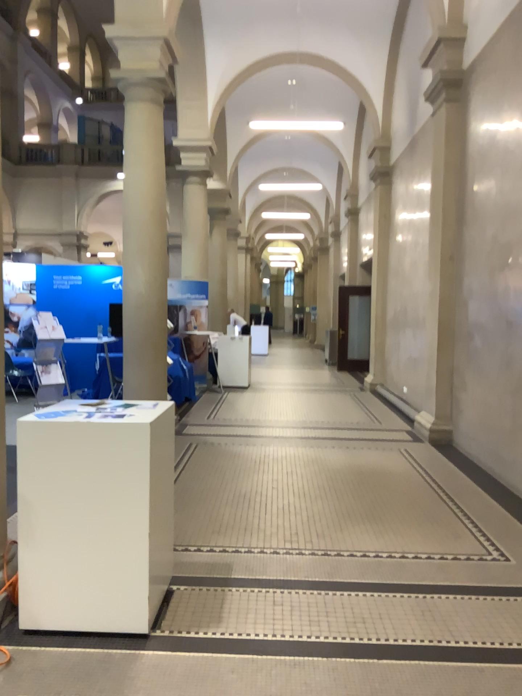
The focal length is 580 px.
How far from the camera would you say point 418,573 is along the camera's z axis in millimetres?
3312

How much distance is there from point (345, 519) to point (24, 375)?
240cm

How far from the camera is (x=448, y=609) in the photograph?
2.93 meters

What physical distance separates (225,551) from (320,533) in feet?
2.29

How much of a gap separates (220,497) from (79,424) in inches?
86.5

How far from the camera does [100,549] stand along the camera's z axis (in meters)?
2.61

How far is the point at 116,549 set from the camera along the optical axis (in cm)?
261

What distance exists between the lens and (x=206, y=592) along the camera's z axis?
3.03m

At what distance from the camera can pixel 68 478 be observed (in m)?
2.60

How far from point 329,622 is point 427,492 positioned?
2219mm

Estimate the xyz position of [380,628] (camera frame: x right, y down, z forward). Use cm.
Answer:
(57, 136, 274)

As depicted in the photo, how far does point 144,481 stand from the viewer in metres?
2.59

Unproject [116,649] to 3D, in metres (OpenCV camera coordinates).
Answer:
(-0.62, 1.34, 2.50)

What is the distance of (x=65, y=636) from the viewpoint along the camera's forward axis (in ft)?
8.53

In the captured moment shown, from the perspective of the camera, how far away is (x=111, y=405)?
9.43 ft

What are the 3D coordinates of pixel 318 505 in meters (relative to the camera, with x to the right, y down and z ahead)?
(0.44, 1.26, 4.39)
